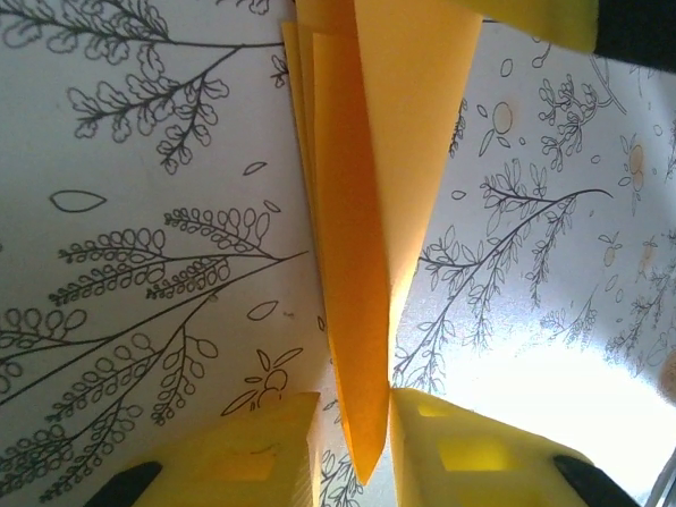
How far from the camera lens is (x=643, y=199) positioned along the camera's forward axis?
7.42 inches

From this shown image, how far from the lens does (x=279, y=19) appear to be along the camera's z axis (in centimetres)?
8.2

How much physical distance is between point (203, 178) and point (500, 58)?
0.090 meters

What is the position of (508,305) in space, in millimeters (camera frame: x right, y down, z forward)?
(53, 16, 137)

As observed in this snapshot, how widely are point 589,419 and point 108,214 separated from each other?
0.197 meters

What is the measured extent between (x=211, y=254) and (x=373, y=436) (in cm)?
5.6

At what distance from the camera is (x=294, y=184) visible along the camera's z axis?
0.088m

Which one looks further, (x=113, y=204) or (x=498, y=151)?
(x=498, y=151)

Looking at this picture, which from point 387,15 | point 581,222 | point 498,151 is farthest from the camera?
point 581,222

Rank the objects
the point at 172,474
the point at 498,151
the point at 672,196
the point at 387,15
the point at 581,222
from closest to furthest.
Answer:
the point at 172,474, the point at 387,15, the point at 498,151, the point at 581,222, the point at 672,196

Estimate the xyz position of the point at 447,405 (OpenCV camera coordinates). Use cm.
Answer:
(2.0, 2.8, 8.1)

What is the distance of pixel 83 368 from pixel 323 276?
45mm

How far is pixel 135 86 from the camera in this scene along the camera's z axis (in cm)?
6.9

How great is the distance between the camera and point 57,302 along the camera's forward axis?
2.63 inches

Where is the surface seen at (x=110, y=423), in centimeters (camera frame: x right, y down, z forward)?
(-3.8, 2.8, 7.4)

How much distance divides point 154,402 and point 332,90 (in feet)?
0.211

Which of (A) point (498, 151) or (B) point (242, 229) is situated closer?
(B) point (242, 229)

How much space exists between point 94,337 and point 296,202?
0.139 ft

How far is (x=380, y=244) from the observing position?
93mm

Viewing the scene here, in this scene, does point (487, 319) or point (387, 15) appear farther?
point (487, 319)

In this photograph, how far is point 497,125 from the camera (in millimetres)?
123

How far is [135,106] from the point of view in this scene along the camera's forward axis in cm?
7.0

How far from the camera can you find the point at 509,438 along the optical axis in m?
0.068
